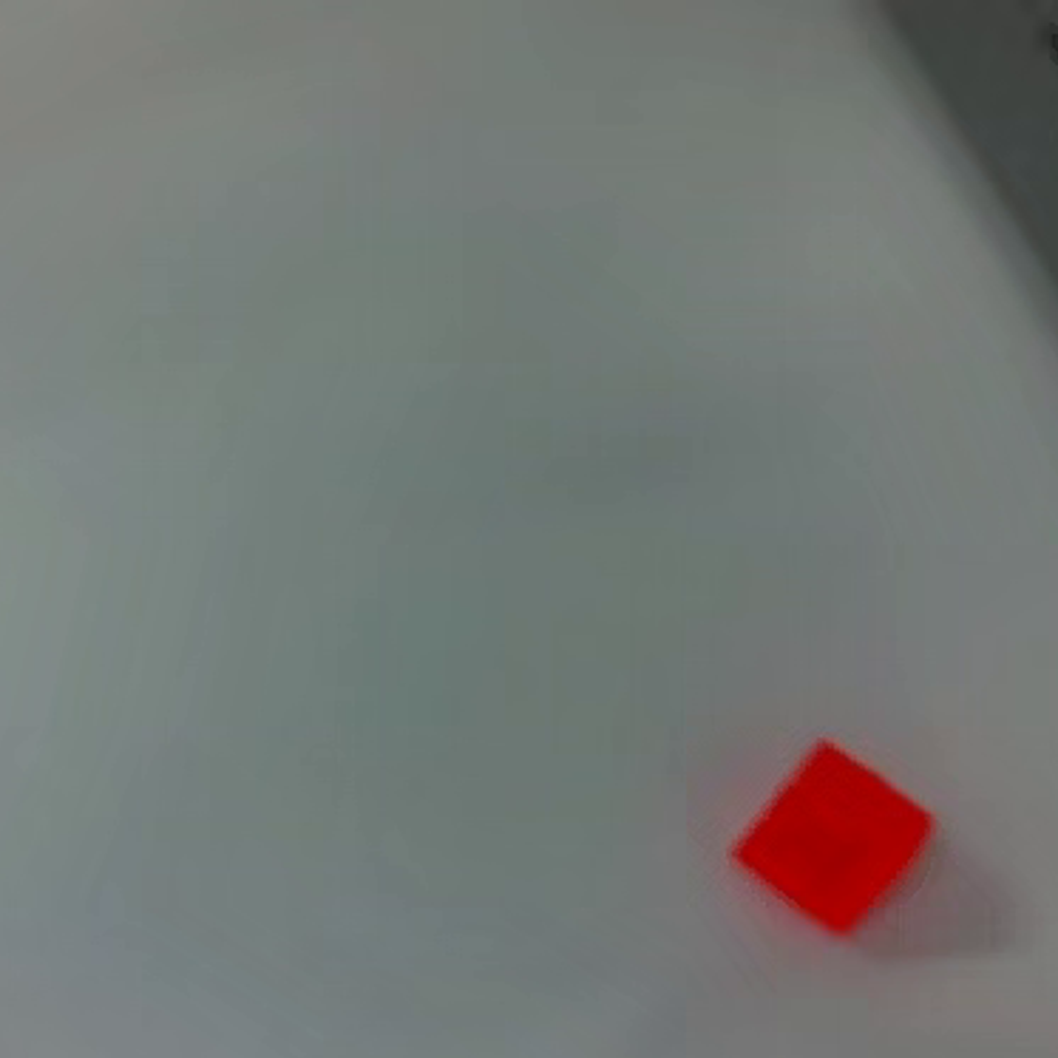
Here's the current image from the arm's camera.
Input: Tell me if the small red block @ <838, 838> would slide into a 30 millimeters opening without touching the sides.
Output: Yes.
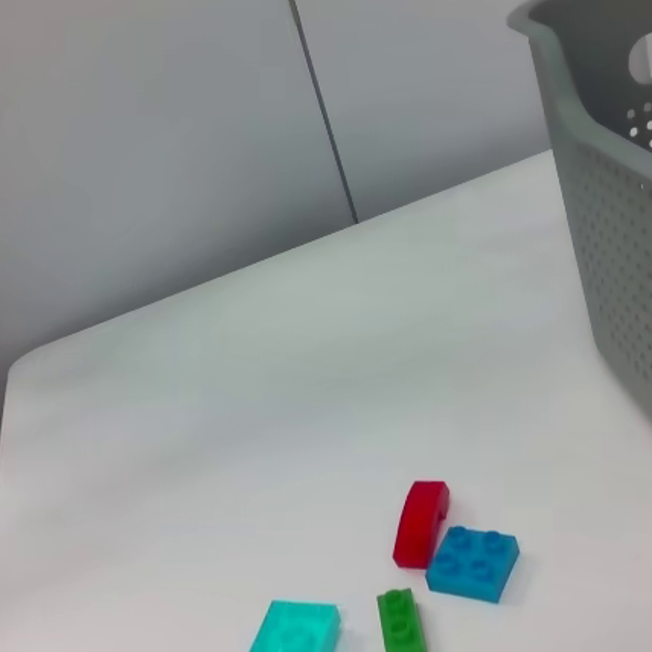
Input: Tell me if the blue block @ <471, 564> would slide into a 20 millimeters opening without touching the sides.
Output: No.
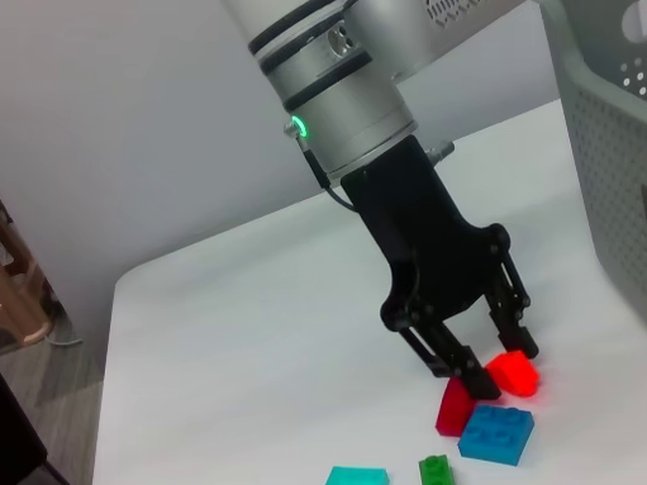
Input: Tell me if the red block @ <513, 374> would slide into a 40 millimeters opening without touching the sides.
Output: Yes.
